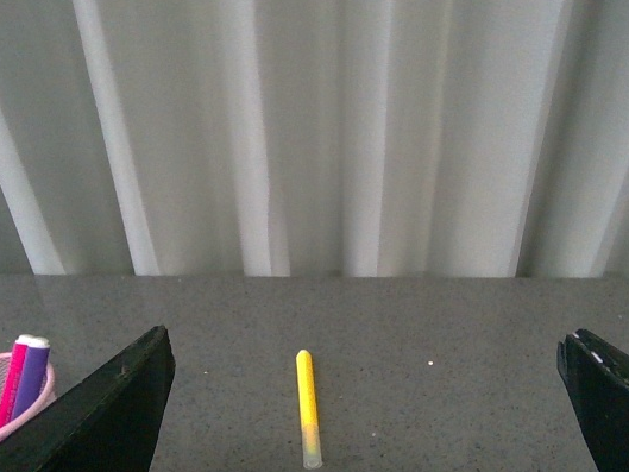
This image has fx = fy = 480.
how far away is pixel column 222, row 419 from pixel column 1, row 296
Report lengths in inches. Answer in a sentence.
I get 15.0 inches.
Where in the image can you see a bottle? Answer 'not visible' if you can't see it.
not visible
